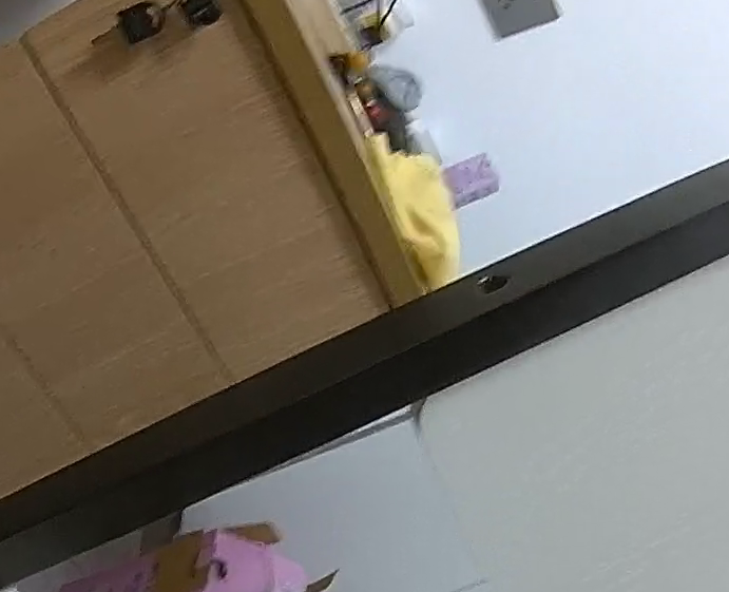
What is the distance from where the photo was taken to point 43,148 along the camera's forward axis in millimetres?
529

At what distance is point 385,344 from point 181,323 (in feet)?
1.160

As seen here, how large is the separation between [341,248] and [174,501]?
1.083 feet

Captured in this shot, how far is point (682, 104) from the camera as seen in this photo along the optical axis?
1.009m

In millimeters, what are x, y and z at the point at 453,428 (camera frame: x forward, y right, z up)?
(303, 35, -51)

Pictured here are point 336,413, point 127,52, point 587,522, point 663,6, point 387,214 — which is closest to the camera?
point 336,413

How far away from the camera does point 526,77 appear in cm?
98.1

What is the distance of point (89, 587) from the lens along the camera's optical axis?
918 mm

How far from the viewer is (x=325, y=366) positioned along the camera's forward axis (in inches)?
11.38

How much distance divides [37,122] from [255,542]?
1.978 ft

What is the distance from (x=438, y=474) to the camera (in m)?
0.310

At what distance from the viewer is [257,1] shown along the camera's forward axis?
495 millimetres

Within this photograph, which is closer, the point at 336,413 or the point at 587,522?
the point at 336,413

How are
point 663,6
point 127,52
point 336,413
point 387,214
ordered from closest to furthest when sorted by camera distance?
point 336,413, point 127,52, point 387,214, point 663,6

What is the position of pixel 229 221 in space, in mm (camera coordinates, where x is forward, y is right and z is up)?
(572, -97, 56)

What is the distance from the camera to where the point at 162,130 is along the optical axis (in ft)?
1.756

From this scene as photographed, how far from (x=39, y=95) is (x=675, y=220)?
425mm

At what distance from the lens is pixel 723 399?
0.323m

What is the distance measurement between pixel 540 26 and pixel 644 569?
0.773 m

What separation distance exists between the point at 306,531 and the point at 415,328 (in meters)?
0.847

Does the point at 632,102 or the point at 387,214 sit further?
the point at 632,102

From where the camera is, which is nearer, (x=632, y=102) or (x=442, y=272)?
(x=442, y=272)

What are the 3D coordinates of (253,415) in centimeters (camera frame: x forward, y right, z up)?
(28.1, -4.0, -4.3)
